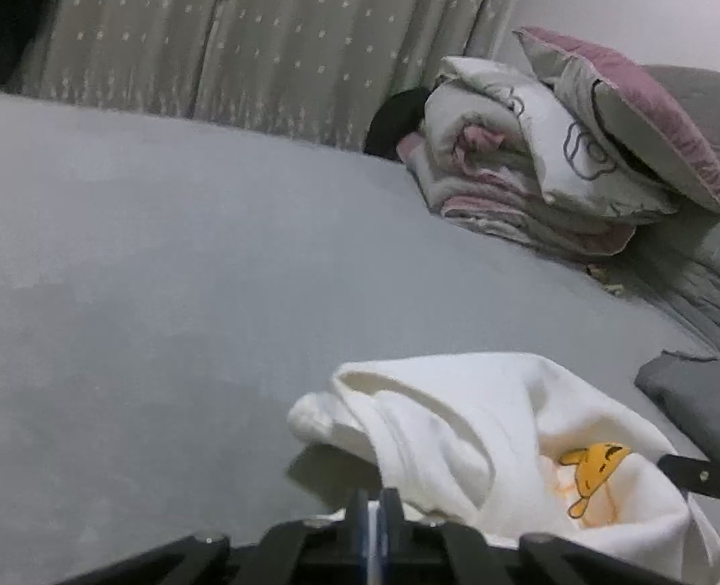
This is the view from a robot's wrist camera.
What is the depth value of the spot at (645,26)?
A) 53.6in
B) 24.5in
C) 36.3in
A
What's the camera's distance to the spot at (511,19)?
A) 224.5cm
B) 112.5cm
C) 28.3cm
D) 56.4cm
A
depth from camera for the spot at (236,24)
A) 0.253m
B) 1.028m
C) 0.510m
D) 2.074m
D
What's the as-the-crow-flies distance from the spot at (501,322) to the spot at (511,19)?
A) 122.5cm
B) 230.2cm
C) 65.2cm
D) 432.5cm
B
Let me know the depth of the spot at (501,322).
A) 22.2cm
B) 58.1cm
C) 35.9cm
B
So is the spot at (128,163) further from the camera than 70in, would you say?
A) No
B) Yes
A
